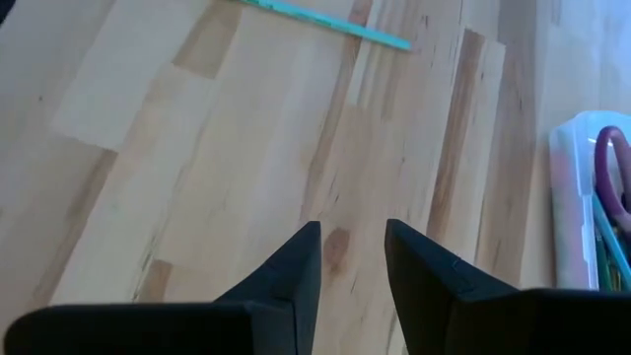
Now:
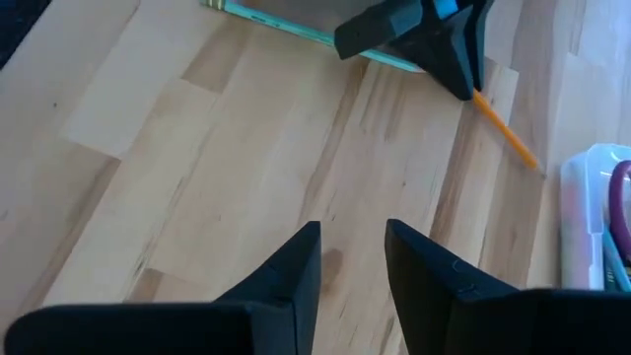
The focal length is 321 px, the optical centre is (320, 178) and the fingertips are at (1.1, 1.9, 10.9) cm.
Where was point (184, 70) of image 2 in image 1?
[175, 55]
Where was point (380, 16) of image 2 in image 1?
out of view
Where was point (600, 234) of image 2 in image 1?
[590, 196]
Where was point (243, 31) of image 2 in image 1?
[233, 12]
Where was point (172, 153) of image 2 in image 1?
[169, 142]
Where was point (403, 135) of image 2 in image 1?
[399, 112]
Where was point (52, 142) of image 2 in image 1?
[43, 137]
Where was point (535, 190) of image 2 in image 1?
[527, 158]
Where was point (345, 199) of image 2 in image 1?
[347, 179]
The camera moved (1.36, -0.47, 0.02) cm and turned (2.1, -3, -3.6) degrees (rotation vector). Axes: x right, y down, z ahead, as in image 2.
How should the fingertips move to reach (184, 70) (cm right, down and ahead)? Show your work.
Same point in image 1: (175, 55)
Lens distortion: small
With the camera's turn undone = (175, 55) rotated by (-2.1, 3, 3.6) degrees = (204, 63)
Shift in x = 204 - 184 = 20 px
Pixels from centre = 204 - 320 = -116 px
Depth = (focal length * move right - pixels from centre * move ahead) / shift = (321 * 1.36 - (-116) * 0.02) / 20 = (436.56 - (-2.32)) / 20 = 438.88 / 20 = 21.9 cm
Right of the camera = (x - centre x) * depth / focal length = (184 - 320) * 21.9 / 321 = -9.3 cm
Down from the camera = (y - centre y) * depth / focal length = (70 - 178) * 21.9 / 321 = -7.4 cm
From the fingertips = (right, down, depth) - fingertips = (-9.3, -7.4, 21.9) - (1.1, 1.9, 10.9) = (-10.4, -9.3, 11.0) cm
Between the fingers? no
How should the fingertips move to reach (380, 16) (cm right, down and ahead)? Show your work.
Same point in image 1: out of view, so can't triangulate
Estimated depth ~ 21.0 cm
Right of the camera = (x - centre x) * depth / focal length = (380 - 320) * 21.0 / 321 = 3.9 cm
Down from the camera = (y - centre y) * depth / focal length = (16 - 178) * 21.0 / 321 = -10.6 cm
From the fingertips = (right, down, depth) - fingertips = (3.9, -10.6, 21.0) - (1.1, 1.9, 10.9) = (2.8, -12.5, 10.1) cm
Between the fingers? no
